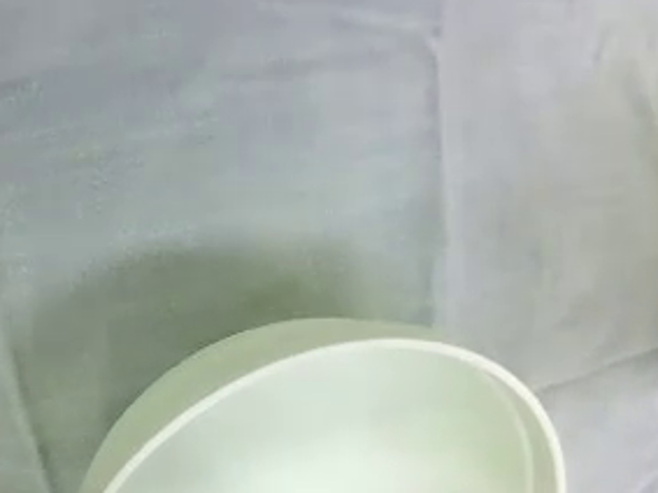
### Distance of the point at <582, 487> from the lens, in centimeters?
26.6

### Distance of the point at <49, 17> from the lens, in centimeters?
15.5

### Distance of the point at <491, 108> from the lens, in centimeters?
20.6

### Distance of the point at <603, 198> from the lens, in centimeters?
22.9

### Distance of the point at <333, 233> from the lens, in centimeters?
19.9

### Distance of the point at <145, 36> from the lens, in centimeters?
16.6

